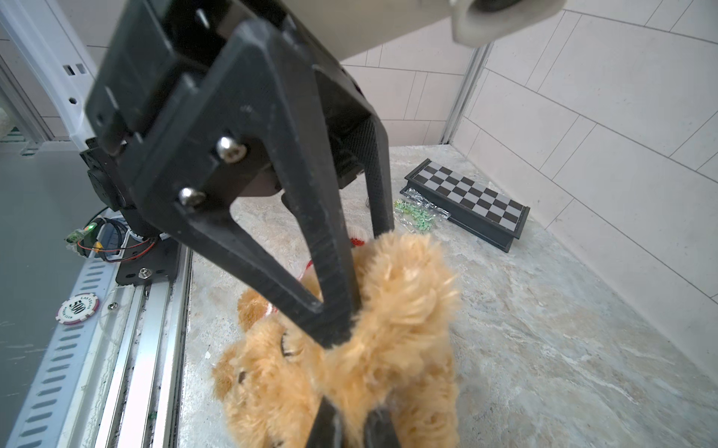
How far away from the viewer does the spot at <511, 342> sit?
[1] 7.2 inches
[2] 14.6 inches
[2] 14.6 inches
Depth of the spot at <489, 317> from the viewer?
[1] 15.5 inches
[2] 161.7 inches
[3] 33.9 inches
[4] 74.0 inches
[1] 15.5 inches
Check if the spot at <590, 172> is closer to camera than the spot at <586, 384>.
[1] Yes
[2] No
[2] No
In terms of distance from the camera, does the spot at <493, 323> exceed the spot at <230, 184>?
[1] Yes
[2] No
[1] Yes
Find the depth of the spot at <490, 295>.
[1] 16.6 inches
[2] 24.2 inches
[1] 16.6 inches
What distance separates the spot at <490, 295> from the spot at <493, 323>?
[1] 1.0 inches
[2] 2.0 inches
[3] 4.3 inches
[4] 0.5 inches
[2] 2.0 inches
